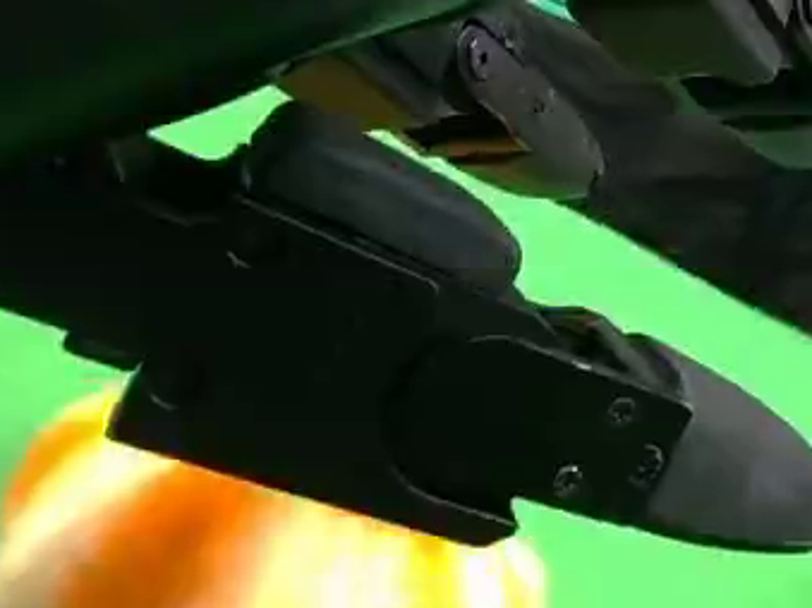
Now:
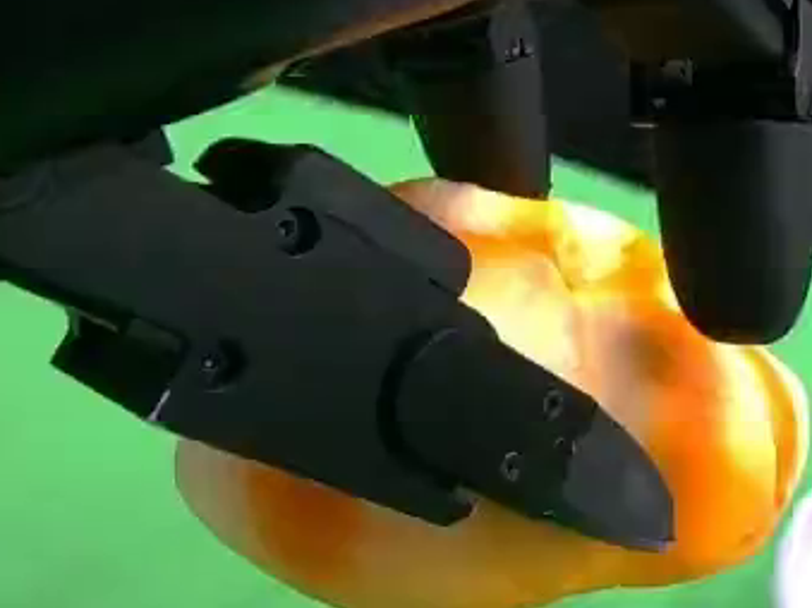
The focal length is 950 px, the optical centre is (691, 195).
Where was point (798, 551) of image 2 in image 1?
out of view
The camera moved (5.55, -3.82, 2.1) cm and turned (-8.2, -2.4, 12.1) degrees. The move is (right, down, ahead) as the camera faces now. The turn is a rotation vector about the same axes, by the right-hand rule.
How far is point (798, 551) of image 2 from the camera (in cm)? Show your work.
In image 1: out of view, so can't triangulate
Depth by eye ≈ 26.1 cm
